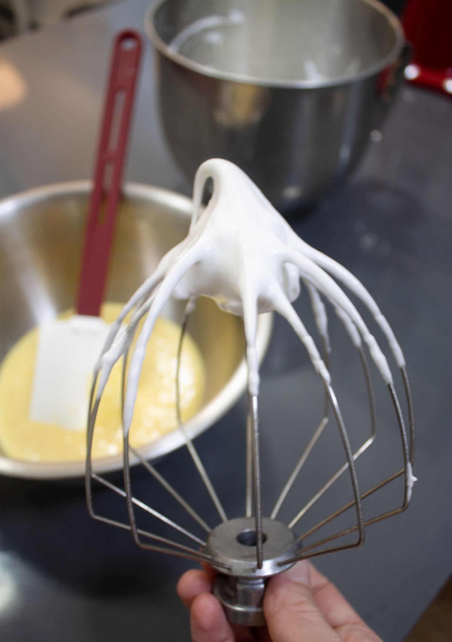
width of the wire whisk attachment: 97mm.
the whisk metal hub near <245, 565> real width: 28mm.
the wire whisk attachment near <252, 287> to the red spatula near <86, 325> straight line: 234mm.
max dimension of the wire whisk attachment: 140mm.
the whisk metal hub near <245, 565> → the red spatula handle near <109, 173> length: 293mm.
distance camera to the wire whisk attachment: 224mm.
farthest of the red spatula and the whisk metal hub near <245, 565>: The red spatula.
